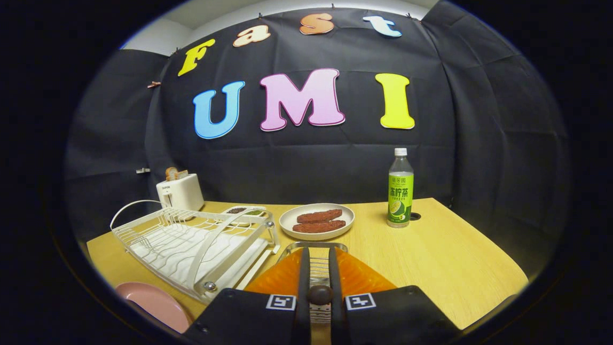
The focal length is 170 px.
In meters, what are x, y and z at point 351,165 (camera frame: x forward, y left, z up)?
(0.671, -0.174, 0.033)

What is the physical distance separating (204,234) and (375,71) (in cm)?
93.6

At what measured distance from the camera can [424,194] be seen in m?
0.645

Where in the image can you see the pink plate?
(153, 301)

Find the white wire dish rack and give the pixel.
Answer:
[194,245]

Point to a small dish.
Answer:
(244, 209)

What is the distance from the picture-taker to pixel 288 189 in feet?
2.360

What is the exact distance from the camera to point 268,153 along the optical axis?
71.3 cm

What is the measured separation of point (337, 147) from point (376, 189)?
252mm

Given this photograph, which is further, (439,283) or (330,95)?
(330,95)

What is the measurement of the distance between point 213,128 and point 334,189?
2.145 feet

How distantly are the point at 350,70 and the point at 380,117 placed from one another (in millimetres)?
277

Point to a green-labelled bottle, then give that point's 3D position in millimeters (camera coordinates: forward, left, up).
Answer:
[400, 189], at (347, -207, -42)

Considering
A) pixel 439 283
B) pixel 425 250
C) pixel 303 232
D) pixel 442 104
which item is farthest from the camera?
pixel 442 104

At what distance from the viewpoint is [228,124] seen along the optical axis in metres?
0.724

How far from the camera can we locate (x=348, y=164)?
26.43 inches

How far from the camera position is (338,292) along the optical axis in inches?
2.82

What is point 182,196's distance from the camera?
0.501 meters

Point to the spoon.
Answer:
(319,294)

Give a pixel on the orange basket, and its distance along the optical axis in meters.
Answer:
(359, 277), 0.085 meters

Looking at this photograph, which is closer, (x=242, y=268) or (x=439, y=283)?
(x=439, y=283)

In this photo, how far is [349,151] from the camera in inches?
26.21

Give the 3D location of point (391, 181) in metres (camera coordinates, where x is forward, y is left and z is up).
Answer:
(0.368, -0.194, -0.024)
